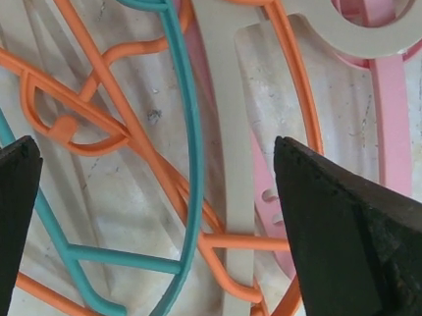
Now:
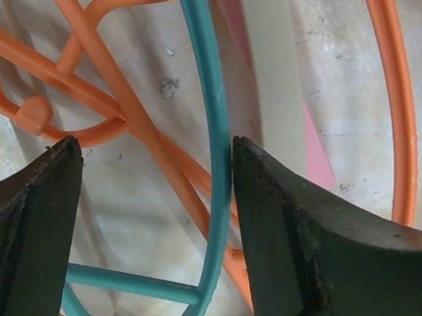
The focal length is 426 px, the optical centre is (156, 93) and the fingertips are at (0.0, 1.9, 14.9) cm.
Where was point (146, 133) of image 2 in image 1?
[145, 147]
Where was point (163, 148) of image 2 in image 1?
[154, 154]
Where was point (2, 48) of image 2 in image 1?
[42, 82]
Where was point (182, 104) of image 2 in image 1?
[163, 129]
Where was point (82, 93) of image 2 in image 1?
[98, 116]
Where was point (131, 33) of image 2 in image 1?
[128, 76]
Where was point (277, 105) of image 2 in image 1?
[232, 128]
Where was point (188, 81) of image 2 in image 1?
[168, 112]
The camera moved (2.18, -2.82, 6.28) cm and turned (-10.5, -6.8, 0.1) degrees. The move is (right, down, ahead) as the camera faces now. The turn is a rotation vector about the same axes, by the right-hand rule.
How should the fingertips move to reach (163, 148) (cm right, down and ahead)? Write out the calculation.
Match in image 1: (154, 154)
Lens distortion: small
With the camera's turn undone = (154, 154) rotated by (10.5, 6.8, -0.1) degrees = (205, 76)
Parallax in y = 76 − 148 = -72 px
Pixels from centre = 76 − 93 = -17 px
Depth = (focal length × move down − pixels from centre × move ahead) / parallax = (426 × (-2.82) − (-17) × 6.28) / (-72) = (-1201.32 − (-106.76)) / (-72) = -1094.56 / (-72) = 15.2 cm
Right of the camera = (x − centre x) × depth / focal length = (163 − 156) × 15.2 / 426 = 0.2 cm
Down from the camera = (y − centre y) × depth / focal length = (148 − 93) × 15.2 / 426 = 2.0 cm
From the fingertips = (right, down, depth) − fingertips = (0.2, 2.0, 15.2) − (0.0, 1.9, 14.9) = (0.2, 0.1, 0.3) cm
Would the fingertips close on that exact spot? yes
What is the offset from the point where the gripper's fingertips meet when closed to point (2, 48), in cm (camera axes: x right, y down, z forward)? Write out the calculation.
Match in image 1: (42, 82)
Lens distortion: small
With the camera's turn undone = (42, 82) rotated by (10.5, 6.8, -0.1) degrees = (93, 4)
Parallax in x = 93 − 2 = 91 px
Pixels from centre = 93 − 156 = -63 px
Depth = (focal length × move right − pixels from centre × move ahead) / parallax = (426 × 2.18 − (-63) × 6.28) / 91 = (928.68 − (-395.64)) / 91 = 1324.32 / 91 = 14.6 cm
Right of the camera = (x − centre x) × depth / focal length = (2 − 156) × 14.6 / 426 = -5.3 cm
Down from the camera = (y − centre y) × depth / focal length = (48 − 93) × 14.6 / 426 = -1.5 cm
From the fingertips = (right, down, depth) − fingertips = (-5.3, -1.5, 14.6) − (0.0, 1.9, 14.9) = (-5.3, -3.4, -0.3) cm
Would the fingertips close on that exact spot? no
